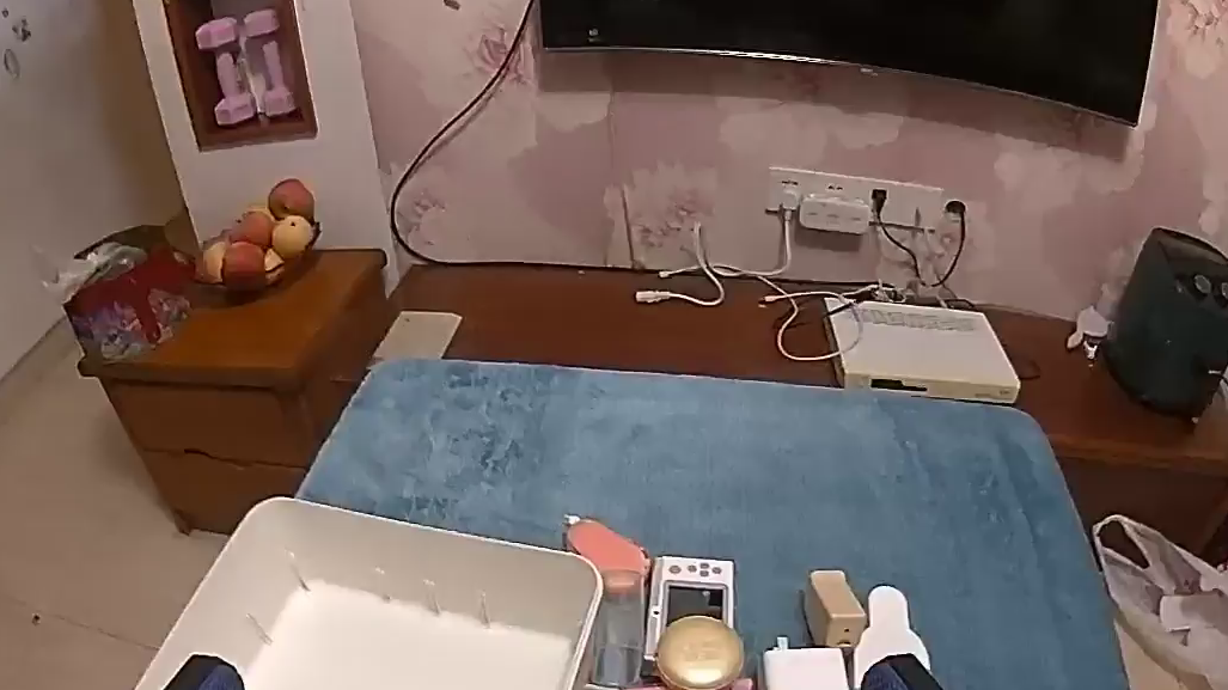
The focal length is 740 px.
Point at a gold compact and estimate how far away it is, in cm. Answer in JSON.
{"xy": [702, 654], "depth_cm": 40.6}
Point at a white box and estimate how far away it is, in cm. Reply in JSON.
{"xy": [921, 359], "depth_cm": 106.9}
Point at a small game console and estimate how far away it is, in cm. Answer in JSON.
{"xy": [694, 592], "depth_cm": 46.2}
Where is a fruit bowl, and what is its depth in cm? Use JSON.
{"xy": [257, 251], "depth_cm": 114.5}
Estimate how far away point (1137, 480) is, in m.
0.975
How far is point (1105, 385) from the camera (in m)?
1.065
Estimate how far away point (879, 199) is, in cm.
117.0
